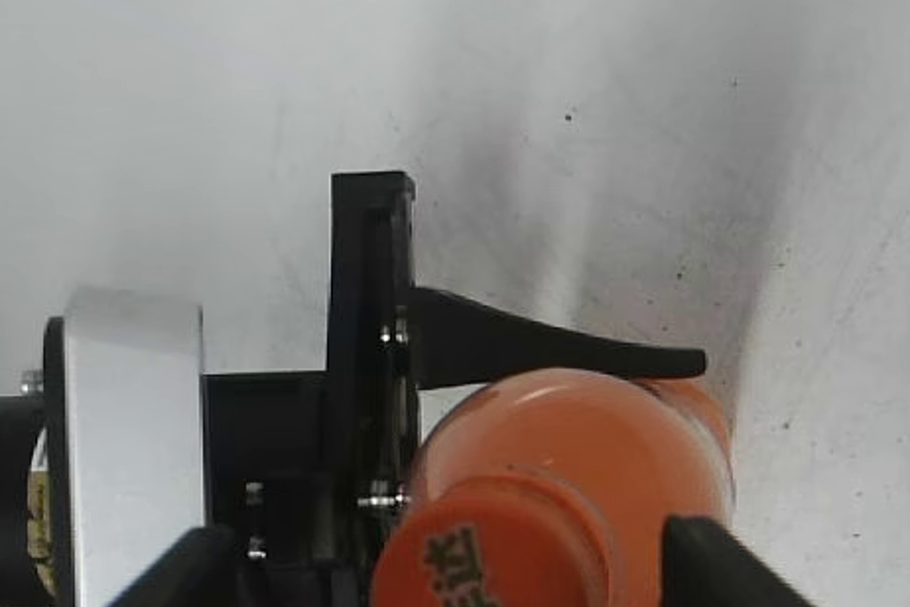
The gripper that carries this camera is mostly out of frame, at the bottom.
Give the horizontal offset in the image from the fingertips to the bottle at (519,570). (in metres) right 0.008
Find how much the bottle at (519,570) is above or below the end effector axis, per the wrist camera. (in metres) up 0.006
